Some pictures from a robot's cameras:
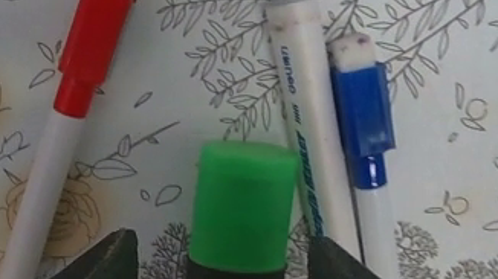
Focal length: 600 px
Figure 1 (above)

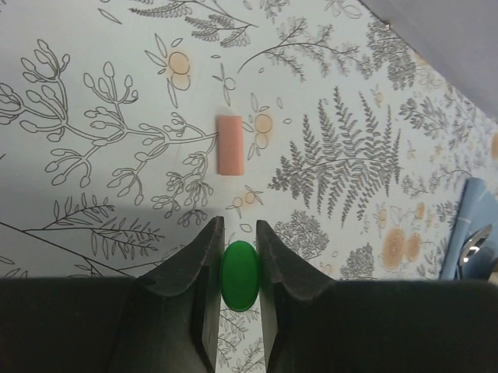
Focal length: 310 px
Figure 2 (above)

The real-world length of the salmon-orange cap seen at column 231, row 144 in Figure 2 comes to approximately 0.031 m.
